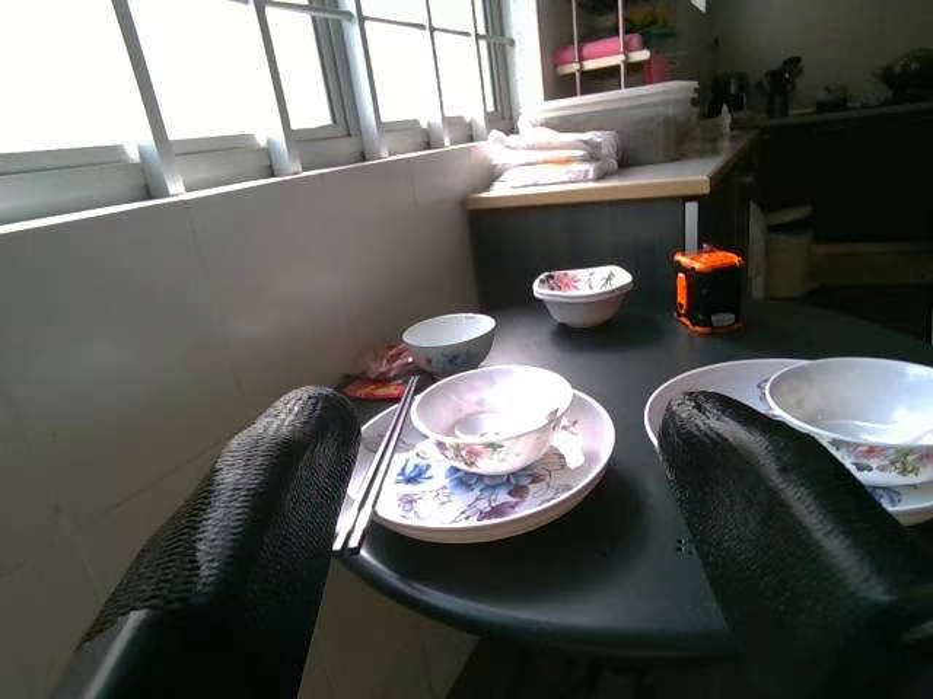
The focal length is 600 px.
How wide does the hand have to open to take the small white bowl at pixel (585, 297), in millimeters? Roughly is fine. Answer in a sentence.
I'd say 106 mm.
